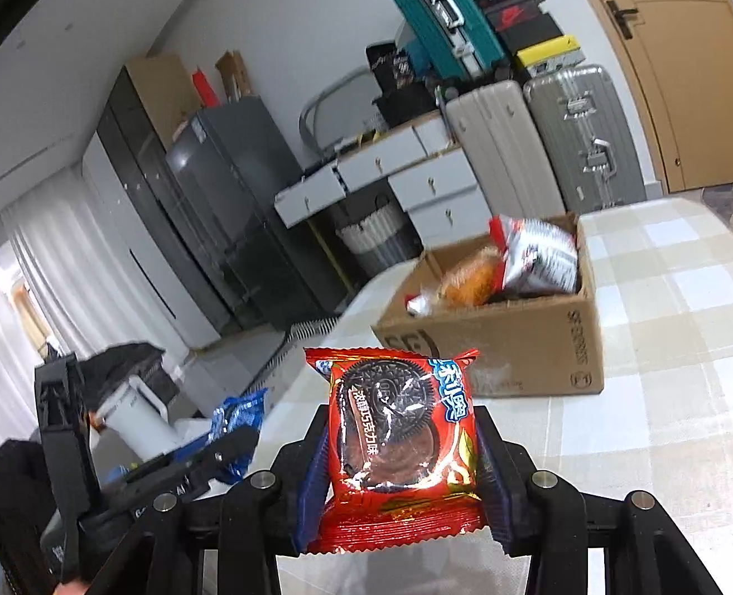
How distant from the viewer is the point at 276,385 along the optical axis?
1.913m

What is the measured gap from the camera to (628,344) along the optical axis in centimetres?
27.6

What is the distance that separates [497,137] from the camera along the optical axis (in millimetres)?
1349

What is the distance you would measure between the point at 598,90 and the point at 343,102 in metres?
1.502

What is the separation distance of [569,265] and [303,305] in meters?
2.166

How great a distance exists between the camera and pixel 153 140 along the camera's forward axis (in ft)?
6.802

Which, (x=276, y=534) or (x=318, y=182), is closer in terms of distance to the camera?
(x=276, y=534)

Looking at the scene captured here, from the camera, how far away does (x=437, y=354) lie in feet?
1.088

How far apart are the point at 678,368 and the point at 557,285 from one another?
15.3 centimetres

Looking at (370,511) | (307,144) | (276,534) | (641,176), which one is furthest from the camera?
(307,144)

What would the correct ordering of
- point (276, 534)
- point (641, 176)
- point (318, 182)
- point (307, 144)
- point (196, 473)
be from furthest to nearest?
point (307, 144) → point (318, 182) → point (641, 176) → point (196, 473) → point (276, 534)

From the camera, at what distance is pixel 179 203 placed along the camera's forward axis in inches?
92.25

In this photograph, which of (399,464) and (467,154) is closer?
(399,464)

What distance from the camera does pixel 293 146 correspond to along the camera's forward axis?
7.560 feet

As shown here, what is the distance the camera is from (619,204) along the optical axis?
48.79 inches

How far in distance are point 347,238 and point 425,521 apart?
6.336 ft

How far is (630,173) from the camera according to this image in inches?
45.94

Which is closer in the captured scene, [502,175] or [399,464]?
[399,464]

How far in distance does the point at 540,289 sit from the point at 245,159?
2.140 metres

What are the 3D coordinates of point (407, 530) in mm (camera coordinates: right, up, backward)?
(11, -70, -86)

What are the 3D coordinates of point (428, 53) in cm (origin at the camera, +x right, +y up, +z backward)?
(24.7, 114.9, -128.7)

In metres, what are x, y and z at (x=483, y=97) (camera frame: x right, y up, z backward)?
(0.482, 0.893, -1.256)

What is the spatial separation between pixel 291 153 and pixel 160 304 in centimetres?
217.6
